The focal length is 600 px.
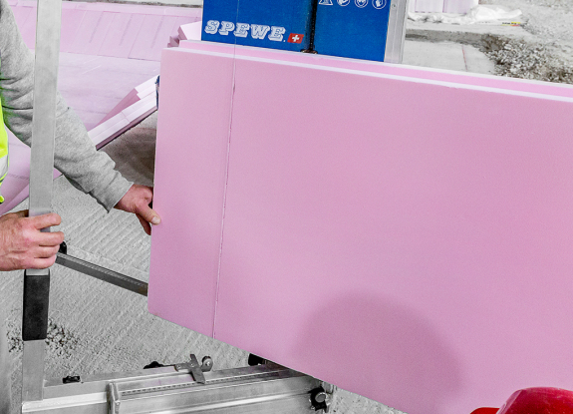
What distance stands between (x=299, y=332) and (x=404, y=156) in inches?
19.7

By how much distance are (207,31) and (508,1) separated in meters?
10.9

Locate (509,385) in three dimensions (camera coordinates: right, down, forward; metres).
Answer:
(0.43, 0.35, 1.29)

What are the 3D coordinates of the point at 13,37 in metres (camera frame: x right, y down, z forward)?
(-0.69, -0.43, 1.41)

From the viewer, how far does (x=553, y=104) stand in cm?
109

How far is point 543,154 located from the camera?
112 centimetres

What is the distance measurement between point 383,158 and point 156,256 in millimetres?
664

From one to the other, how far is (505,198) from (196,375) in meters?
0.70

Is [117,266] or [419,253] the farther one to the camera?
[117,266]

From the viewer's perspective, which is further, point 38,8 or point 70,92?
point 70,92

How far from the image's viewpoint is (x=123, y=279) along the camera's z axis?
191 centimetres

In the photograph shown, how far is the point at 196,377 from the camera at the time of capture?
1260 millimetres

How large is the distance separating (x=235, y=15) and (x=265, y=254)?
0.58 meters

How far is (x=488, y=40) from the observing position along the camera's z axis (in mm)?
7619

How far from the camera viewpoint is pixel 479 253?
1.22 m

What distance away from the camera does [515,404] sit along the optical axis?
0.80 metres

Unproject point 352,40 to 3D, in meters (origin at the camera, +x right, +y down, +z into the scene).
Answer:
(0.14, -0.36, 1.31)

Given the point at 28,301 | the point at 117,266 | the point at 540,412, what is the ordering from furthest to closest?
the point at 117,266 > the point at 28,301 > the point at 540,412

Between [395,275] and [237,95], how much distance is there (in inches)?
20.1

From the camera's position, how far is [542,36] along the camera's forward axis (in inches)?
311

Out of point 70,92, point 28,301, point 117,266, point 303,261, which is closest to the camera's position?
point 28,301

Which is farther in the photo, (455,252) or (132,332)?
(132,332)

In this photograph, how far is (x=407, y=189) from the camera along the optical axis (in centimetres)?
123
